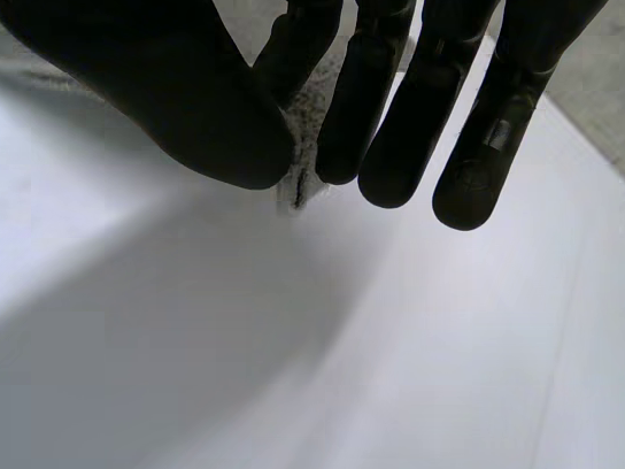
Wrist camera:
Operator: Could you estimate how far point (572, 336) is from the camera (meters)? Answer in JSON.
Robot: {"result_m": 0.325}
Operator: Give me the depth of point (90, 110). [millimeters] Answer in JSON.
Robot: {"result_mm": 201}
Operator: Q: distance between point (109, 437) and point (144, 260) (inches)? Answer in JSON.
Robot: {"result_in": 2.5}
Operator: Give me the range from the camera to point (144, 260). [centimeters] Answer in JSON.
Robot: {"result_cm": 18.1}
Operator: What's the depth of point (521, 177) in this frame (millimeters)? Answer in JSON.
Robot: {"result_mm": 407}
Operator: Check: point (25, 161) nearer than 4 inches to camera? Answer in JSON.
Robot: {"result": false}
